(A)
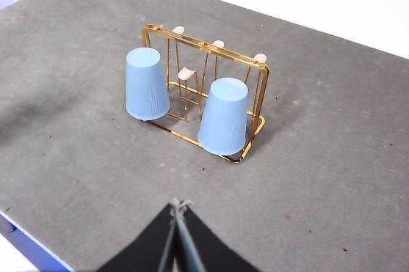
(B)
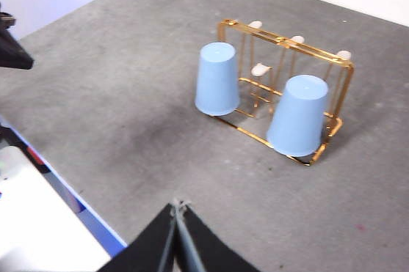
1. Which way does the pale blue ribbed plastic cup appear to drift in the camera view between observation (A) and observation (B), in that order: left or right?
Right.
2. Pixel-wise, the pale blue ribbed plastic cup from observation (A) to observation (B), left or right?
Right.
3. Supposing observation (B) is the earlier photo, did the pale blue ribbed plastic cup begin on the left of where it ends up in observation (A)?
No.
